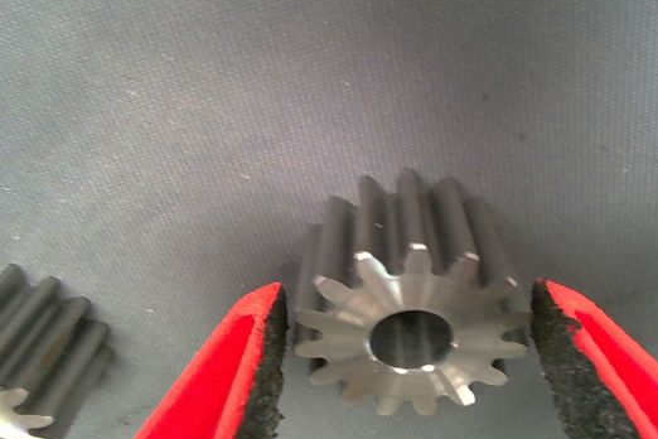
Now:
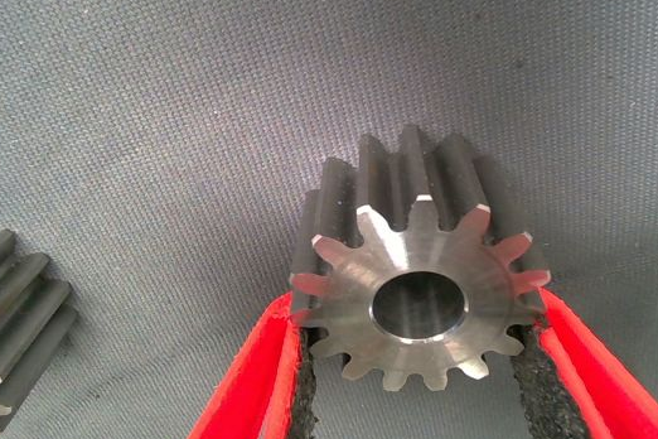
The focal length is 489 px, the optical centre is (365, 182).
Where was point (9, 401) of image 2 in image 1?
[55, 436]
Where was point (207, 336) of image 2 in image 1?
hidden
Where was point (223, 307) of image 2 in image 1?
hidden
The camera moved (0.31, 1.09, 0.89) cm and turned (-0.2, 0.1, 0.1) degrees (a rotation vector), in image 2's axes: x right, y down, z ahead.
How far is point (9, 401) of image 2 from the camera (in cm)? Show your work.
In image 1: (55, 436)
Lens distortion: too large to triangulate
Depth by eye ≈ 8.7 cm
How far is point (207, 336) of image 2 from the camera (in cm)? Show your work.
In image 1: hidden, so can't triangulate
Depth by eye ≈ 11.2 cm
